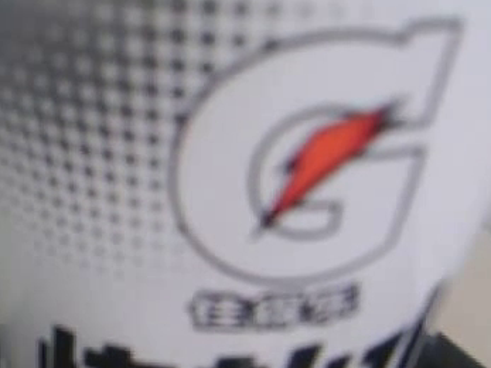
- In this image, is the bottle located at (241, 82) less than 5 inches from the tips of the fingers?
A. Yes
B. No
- A. Yes
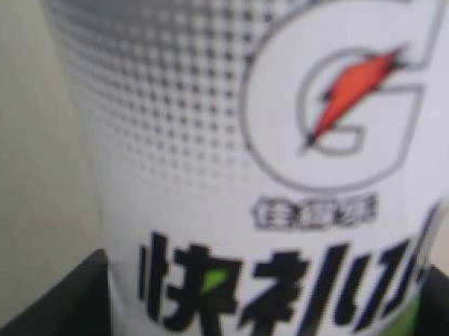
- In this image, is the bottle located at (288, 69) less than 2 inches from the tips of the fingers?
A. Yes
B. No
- B. No
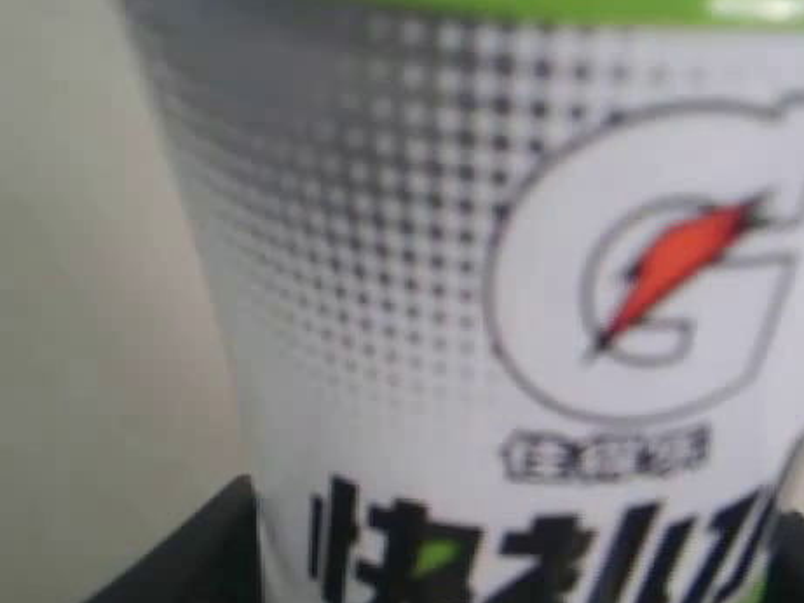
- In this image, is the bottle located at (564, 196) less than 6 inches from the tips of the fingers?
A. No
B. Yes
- B. Yes
